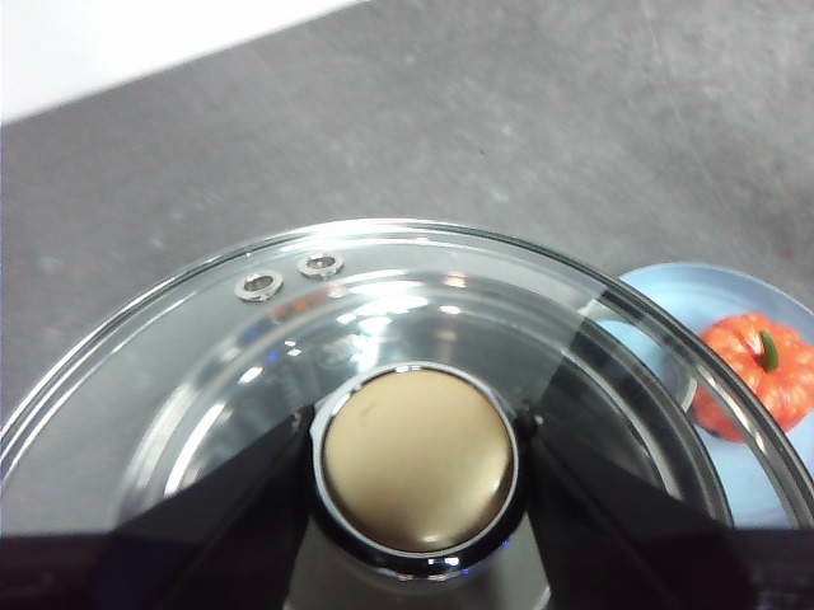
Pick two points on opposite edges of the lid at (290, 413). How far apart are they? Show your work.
True span ≈ 20.1 cm
Opposite edges: (13, 413), (766, 413)
Span in pixels = 766 - 13 = 753 px
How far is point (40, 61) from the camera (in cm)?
53.5
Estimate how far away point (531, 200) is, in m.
0.513
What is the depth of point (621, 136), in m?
0.563
